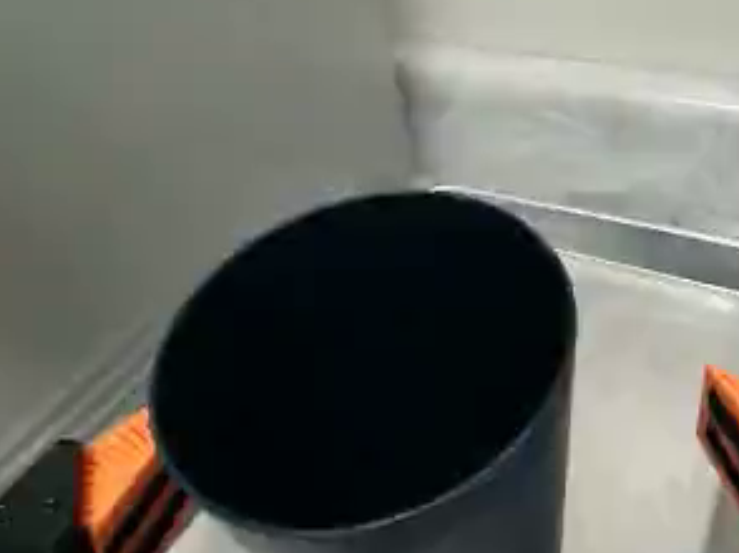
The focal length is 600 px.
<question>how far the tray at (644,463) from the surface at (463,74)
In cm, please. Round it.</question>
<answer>The direct distance between the tray at (644,463) and the surface at (463,74) works out to 25 cm.</answer>
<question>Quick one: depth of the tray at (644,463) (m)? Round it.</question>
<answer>The tray at (644,463) lies at roughly 0.25 m from the camera.</answer>
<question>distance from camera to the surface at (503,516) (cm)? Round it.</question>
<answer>The camera sees the surface at (503,516) at a depth of 11 cm.</answer>
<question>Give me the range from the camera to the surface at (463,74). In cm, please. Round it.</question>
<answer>The distance from the camera to the surface at (463,74) is 38 cm.</answer>
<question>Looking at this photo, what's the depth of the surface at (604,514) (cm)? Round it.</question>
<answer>Relative to the camera, the surface at (604,514) sits at a depth of 24 cm.</answer>
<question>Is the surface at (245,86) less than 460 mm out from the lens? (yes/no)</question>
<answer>yes</answer>
